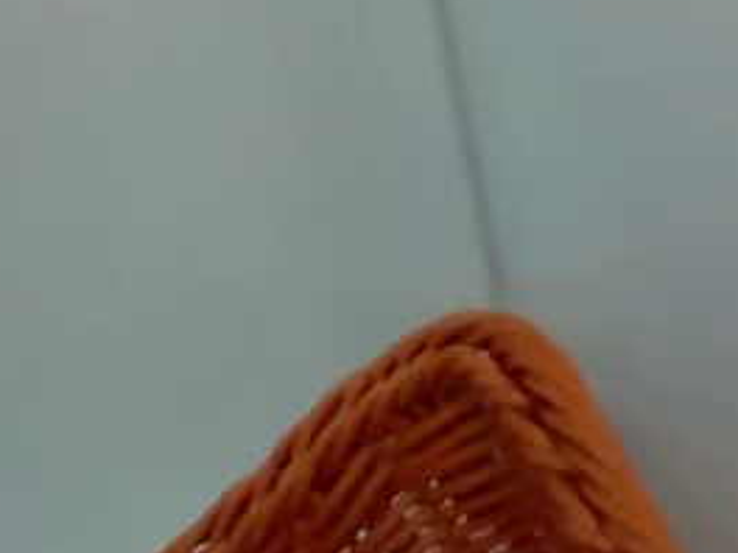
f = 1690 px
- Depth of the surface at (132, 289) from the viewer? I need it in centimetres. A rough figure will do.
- Roughly 50cm from the viewpoint.
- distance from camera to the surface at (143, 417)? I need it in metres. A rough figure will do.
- Approximately 0.53m.
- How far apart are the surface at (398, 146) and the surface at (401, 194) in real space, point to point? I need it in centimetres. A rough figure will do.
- roughly 1cm
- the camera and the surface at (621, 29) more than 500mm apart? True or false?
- False
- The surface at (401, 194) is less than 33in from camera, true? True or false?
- True
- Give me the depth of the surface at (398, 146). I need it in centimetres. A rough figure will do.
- Maybe 38cm.
